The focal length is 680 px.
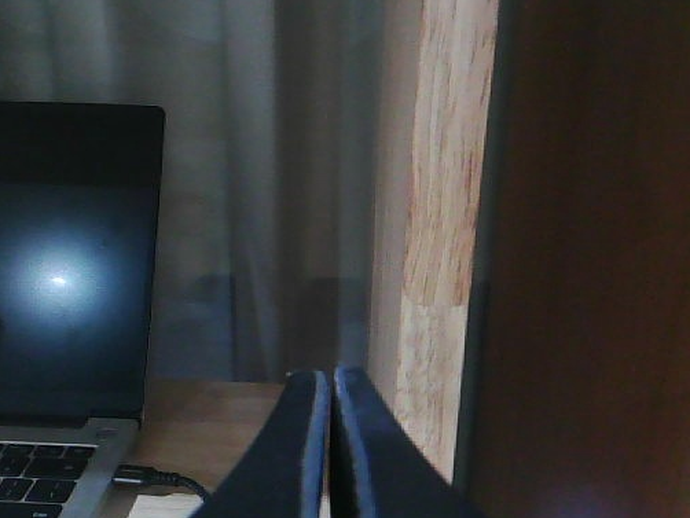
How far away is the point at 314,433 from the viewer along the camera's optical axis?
0.093m

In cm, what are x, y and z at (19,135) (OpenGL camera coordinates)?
(-23.7, 9.0, -49.4)

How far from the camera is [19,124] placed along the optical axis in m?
0.496

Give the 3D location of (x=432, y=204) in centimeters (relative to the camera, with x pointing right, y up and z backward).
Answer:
(3.1, 2.0, -24.5)

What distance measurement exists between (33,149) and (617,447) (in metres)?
0.442

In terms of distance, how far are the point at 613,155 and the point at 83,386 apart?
1.239 feet

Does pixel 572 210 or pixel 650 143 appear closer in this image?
pixel 650 143

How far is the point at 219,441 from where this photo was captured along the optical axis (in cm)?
50.1

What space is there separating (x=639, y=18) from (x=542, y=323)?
222 millimetres

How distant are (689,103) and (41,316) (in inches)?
16.63

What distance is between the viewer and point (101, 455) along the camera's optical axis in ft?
1.393

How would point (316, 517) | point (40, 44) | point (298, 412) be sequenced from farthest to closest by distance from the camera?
point (40, 44), point (298, 412), point (316, 517)

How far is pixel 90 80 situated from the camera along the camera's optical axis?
22.93 inches

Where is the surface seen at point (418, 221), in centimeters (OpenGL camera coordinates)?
(2.6, 1.3, -24.6)

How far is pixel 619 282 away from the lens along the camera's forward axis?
41.4cm

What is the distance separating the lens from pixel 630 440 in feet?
1.352

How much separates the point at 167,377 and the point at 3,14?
0.341 m

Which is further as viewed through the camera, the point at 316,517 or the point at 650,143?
the point at 650,143

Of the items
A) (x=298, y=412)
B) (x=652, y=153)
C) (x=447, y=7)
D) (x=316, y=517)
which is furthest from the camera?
(x=652, y=153)

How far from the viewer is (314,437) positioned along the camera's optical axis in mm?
93

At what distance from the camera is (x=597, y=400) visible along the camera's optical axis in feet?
1.431

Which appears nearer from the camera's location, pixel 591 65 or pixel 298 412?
pixel 298 412

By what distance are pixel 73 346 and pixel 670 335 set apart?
37.6 cm
